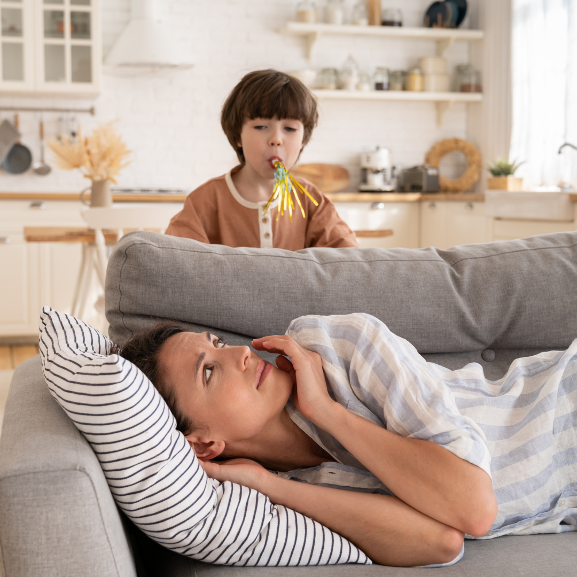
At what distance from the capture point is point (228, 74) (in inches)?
204

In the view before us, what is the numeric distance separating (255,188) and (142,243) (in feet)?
2.83

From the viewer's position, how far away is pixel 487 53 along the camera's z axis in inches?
207

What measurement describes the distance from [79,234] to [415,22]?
3881 mm

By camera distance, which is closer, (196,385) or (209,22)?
(196,385)

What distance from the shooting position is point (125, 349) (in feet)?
3.73

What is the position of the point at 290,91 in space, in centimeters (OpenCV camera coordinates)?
(1, -61, 197)

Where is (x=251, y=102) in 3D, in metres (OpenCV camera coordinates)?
(-0.11, -0.58, 1.98)

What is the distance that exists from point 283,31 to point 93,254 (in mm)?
2755

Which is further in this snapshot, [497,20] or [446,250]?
[497,20]

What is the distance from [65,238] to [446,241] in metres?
2.94

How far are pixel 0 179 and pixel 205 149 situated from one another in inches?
63.3

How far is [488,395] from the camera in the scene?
1.21 meters

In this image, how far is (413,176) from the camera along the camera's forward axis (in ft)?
16.9

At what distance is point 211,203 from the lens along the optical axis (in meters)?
2.06

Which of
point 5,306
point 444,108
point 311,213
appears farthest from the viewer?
point 444,108

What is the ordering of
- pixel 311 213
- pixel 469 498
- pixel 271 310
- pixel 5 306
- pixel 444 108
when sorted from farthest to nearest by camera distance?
pixel 444 108 > pixel 5 306 > pixel 311 213 > pixel 271 310 > pixel 469 498

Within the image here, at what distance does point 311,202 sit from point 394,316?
847mm

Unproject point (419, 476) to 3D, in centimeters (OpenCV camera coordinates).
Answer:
(20, 28, 95)

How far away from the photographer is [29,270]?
437cm

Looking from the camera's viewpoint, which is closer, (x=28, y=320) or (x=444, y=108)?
(x=28, y=320)

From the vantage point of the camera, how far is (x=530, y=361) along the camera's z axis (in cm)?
128

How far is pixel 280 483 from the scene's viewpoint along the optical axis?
3.34 ft
